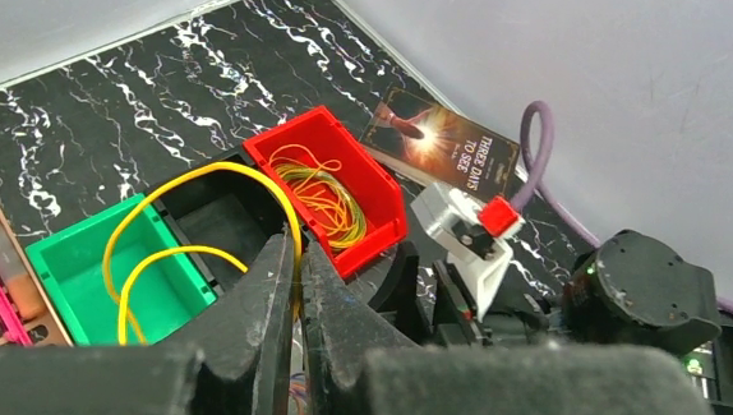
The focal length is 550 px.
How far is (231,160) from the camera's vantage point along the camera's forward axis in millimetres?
595

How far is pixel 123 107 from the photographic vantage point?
2.212 feet

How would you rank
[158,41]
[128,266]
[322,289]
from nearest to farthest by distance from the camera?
1. [322,289]
2. [128,266]
3. [158,41]

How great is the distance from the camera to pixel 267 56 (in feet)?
2.583

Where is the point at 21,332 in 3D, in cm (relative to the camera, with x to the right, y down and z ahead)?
(-32.2, 11.7, 48.6)

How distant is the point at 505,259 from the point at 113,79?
581 mm

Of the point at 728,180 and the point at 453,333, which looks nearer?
the point at 453,333

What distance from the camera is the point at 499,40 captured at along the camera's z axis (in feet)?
2.508

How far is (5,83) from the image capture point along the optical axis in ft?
2.106

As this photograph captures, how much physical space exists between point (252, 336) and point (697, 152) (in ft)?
2.304

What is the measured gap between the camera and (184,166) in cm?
65.6

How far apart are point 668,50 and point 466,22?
26.3cm

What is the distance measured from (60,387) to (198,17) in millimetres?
848

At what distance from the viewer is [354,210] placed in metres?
0.678

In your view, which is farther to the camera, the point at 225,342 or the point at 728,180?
the point at 728,180

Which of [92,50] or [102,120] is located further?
[92,50]

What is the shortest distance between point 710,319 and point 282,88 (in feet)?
1.917

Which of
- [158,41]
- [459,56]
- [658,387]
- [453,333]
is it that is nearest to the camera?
[658,387]

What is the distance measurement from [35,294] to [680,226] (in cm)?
73.8

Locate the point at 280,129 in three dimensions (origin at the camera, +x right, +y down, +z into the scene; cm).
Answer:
(-10.0, -9.0, 62.7)

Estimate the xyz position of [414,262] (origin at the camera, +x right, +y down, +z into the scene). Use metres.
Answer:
(0.033, 0.038, 0.402)

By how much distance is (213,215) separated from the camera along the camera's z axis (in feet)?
2.067

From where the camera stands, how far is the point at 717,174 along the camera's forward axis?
657 millimetres
